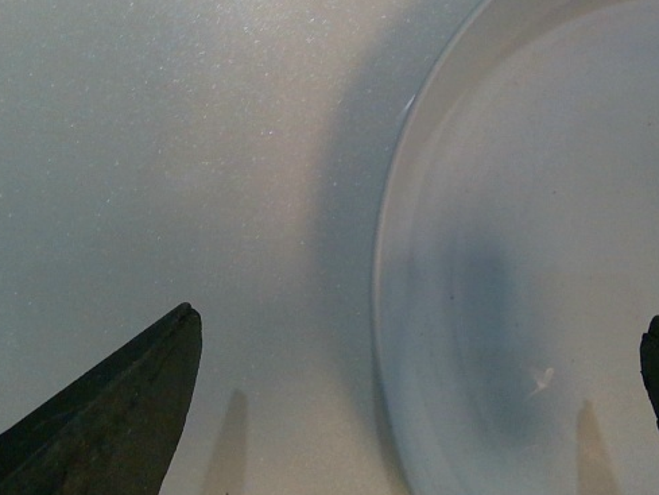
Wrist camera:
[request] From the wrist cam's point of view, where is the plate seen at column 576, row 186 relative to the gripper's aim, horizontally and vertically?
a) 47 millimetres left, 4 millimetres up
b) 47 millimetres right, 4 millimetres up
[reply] b
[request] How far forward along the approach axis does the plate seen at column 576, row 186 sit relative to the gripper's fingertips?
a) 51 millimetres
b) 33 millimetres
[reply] a
